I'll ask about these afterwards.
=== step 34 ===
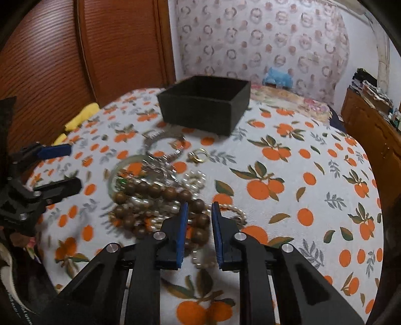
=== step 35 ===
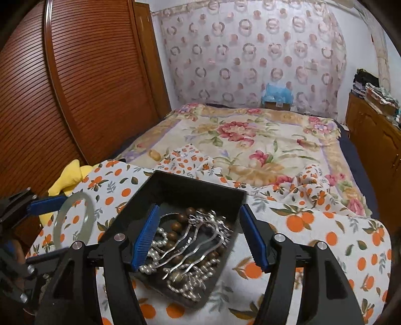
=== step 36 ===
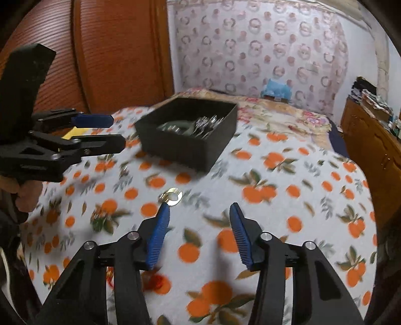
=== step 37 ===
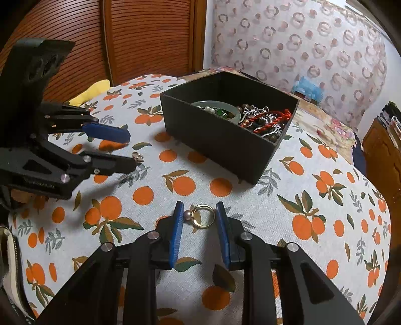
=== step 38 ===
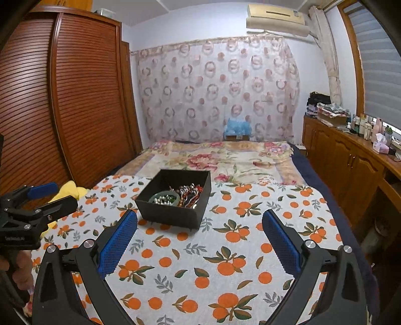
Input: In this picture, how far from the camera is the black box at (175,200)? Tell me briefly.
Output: Close to 13 inches.
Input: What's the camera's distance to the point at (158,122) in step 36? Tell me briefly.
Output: Somewhere near 10 inches.
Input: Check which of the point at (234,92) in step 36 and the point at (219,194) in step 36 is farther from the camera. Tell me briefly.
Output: The point at (234,92) in step 36 is more distant.
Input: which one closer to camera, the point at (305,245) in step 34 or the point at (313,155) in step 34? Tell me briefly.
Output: The point at (305,245) in step 34 is nearer.
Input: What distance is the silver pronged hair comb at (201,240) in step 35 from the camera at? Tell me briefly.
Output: Roughly 7 inches from the viewpoint.
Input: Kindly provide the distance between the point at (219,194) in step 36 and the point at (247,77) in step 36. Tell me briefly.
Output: Roughly 80 inches.
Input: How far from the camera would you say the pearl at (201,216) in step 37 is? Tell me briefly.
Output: The depth is 5 inches.
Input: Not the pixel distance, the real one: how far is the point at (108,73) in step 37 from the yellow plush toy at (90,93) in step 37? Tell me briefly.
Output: Best guess: 13 inches.
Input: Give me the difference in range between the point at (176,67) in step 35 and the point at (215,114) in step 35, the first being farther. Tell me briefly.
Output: About 23 inches further away.
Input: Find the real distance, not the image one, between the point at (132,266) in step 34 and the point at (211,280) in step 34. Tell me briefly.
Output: Somewhere around 3 inches.
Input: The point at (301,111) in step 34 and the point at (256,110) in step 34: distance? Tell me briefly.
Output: Roughly 36 inches.
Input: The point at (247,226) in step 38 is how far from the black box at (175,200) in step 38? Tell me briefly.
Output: I'd say 6 inches.
